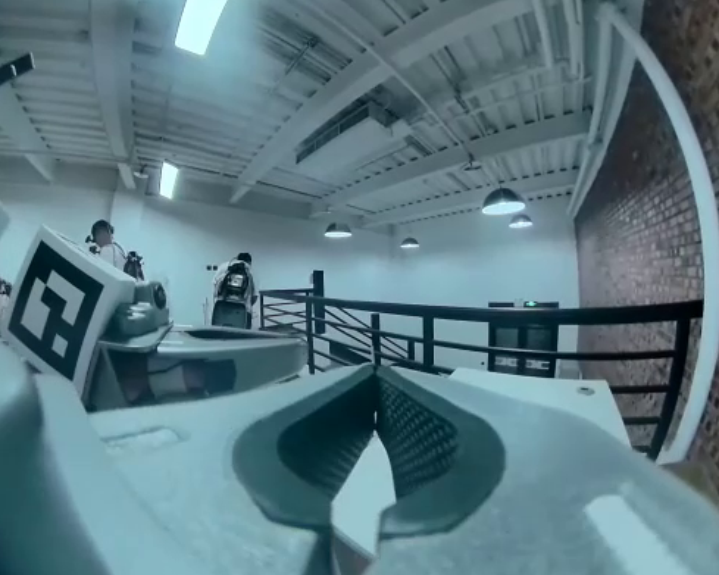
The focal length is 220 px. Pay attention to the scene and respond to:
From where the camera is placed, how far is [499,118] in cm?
191.9

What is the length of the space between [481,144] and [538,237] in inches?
156.87

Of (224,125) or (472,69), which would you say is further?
(224,125)

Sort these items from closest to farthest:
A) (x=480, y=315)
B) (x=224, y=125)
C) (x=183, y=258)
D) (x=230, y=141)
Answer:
(x=480, y=315) < (x=224, y=125) < (x=230, y=141) < (x=183, y=258)

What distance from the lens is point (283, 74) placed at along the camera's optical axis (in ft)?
4.758

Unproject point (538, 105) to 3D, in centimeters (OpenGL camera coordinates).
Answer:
(199.8, 197.3, -152.2)

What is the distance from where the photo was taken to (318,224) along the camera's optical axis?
17.823ft

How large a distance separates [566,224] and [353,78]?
6113 millimetres

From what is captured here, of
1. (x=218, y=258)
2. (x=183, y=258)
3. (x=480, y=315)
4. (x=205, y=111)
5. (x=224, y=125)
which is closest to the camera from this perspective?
(x=480, y=315)

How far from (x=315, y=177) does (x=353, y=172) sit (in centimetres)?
74.7

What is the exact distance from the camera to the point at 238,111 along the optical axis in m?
1.886

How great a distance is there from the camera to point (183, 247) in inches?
140.62

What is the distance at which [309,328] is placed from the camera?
2.464 meters

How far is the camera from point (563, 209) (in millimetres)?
4194

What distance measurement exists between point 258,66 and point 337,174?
2.434 m

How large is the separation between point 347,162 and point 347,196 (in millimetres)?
1597

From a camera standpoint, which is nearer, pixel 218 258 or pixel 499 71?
pixel 499 71

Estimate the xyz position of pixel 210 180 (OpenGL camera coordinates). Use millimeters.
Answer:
(-2894, 1962, -3549)

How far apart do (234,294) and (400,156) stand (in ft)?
9.790

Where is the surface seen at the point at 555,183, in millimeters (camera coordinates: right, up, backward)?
(3837, 1937, -3130)

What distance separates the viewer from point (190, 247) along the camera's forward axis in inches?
144.58

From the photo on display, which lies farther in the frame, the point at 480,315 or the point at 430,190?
the point at 430,190

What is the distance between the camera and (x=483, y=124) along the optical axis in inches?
82.10
